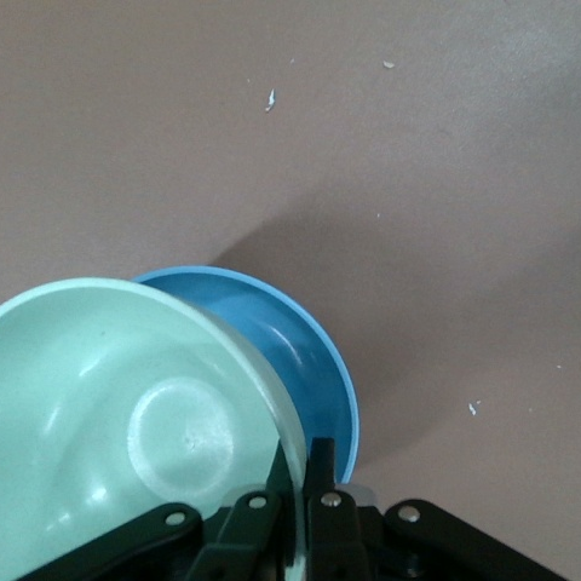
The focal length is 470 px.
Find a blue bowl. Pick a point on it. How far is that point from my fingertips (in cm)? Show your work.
Where the fingertips would meet: at (306, 463), depth ≈ 16.4 cm
Blue bowl: at (281, 329), depth ≈ 22.9 cm
Ahead = object depth - fingertip depth = 22.9 - 16.4 = 6.5 cm
Right of the fingertips ≈ -1.6 cm
Down from the fingertips ≈ -4.2 cm
Distance = √(ahead² + right² + down²) = √(6.5² + (-1.6)² + (-4.2)²) = 7.9 cm
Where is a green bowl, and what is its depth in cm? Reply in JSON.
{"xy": [107, 402], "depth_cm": 19.4}
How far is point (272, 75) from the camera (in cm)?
22.4
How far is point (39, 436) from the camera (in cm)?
18.2
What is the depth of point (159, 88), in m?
0.230
